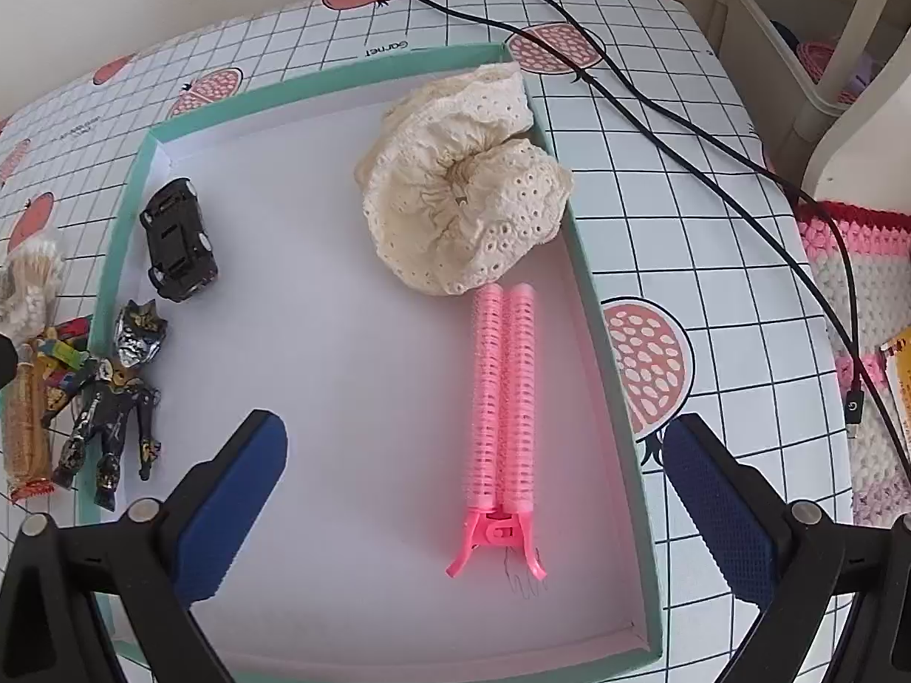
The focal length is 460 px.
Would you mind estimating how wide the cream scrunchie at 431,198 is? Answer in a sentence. The estimated width of the cream scrunchie at 431,198 is 7.4 cm.
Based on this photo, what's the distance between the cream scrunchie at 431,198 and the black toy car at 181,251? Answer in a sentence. Measured point to point, the cream scrunchie at 431,198 and the black toy car at 181,251 are 12.0 cm apart.
